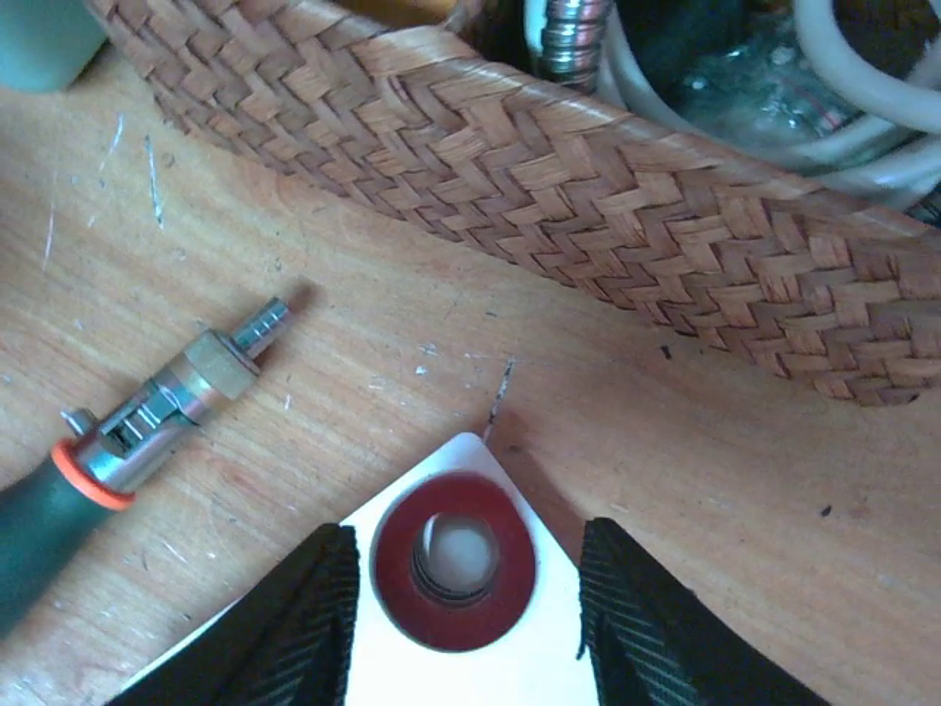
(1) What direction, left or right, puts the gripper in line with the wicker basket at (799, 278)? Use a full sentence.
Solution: To reach the wicker basket at (799, 278), the hand has to go right.
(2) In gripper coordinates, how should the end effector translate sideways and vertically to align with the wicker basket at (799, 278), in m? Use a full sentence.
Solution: Aligning the claw with the wicker basket at (799, 278) in the tool frame takes 0.073m right and 0.030m up.
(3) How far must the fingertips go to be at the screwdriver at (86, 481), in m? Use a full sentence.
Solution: Measured at the fingertips, my distance to the screwdriver at (86, 481) is 0.117m.
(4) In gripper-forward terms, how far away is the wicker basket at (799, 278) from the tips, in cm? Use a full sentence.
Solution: In the gripper's forward direction, the gap from the tips to the wicker basket at (799, 278) measures 5.2cm.
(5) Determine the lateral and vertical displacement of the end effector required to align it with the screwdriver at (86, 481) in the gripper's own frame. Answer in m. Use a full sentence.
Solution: The in-plane displacement from the gripper axis to the screwdriver at (86, 481) amounts to 0.103m left and 0.027m down.
